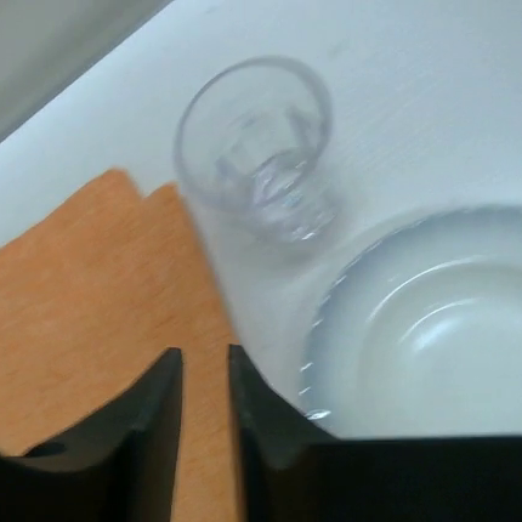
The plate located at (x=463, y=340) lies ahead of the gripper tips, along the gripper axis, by 2.6 in.
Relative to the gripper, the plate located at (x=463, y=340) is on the right.
